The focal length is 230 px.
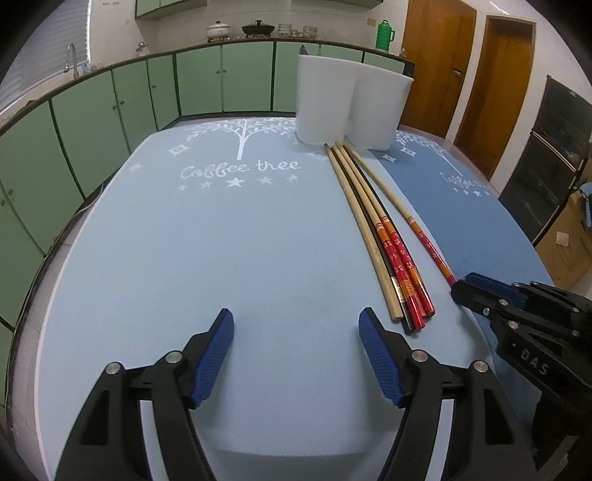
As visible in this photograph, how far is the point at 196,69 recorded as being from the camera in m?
1.39

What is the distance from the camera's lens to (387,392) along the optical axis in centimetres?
6.9

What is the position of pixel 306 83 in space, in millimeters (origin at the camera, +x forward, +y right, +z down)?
(213, 13, -196)

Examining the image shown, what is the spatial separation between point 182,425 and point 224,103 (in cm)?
224.9

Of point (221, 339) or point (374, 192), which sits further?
point (374, 192)

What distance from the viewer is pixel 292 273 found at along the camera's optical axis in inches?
5.77

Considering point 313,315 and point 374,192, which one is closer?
point 313,315

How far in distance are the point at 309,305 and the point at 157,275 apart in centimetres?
10.5

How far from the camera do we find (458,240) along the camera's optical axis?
0.18 meters

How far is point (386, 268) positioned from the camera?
149 millimetres

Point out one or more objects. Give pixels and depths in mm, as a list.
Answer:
- light blue mat (222,259): 150 mm

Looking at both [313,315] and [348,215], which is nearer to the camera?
[313,315]

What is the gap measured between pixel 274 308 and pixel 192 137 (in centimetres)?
28.8

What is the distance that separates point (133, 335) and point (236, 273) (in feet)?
0.27

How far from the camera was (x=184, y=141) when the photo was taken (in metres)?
0.27

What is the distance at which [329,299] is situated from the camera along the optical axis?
136mm

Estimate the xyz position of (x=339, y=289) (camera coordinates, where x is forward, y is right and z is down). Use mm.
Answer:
(141, 28, 25)

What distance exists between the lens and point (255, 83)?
1548mm
